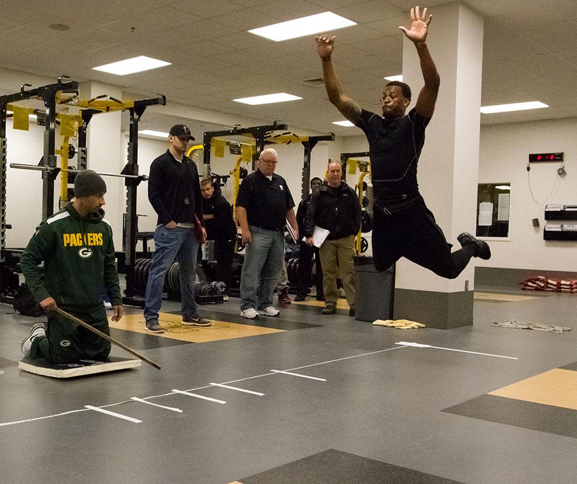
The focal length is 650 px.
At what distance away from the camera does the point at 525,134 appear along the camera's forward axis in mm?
12609

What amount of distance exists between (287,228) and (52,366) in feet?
11.8

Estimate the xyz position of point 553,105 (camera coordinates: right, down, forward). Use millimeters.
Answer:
(4518, -2321, 11109)

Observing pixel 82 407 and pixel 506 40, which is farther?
pixel 506 40

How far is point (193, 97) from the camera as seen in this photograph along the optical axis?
37.8ft

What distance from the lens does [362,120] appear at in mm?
3328

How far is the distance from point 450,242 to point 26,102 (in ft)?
31.0

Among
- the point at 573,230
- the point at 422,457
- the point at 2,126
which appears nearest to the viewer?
the point at 422,457

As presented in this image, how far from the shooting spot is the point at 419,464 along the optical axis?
248cm

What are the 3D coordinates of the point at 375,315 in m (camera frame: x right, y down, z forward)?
(0.89, 0.75, 6.62)

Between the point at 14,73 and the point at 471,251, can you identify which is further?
the point at 14,73

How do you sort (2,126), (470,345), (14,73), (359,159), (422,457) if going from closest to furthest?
(422,457), (470,345), (2,126), (14,73), (359,159)

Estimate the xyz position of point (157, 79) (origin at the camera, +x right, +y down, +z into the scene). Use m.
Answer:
(-2.03, -2.52, 10.11)

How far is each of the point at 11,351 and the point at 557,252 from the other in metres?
10.3

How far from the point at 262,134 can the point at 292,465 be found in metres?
6.96

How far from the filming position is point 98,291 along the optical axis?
3900mm

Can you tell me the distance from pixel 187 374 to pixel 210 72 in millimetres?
6590

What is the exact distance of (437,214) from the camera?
625 cm

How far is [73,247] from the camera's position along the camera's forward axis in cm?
379

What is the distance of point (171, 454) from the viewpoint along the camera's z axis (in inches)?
98.7

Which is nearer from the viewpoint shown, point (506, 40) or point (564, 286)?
point (506, 40)

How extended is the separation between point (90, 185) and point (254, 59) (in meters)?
5.60

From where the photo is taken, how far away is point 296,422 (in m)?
3.01
